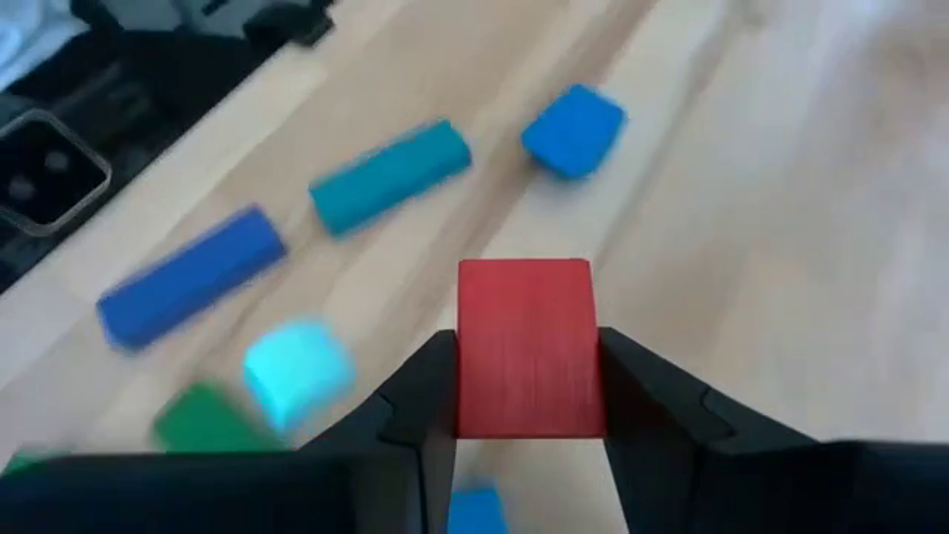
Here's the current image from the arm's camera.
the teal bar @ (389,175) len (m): 0.07
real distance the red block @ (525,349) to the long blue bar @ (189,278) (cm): 16
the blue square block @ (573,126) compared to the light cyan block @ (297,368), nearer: light cyan block
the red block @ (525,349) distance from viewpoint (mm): 97
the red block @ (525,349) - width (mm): 29
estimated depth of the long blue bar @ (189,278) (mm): 197
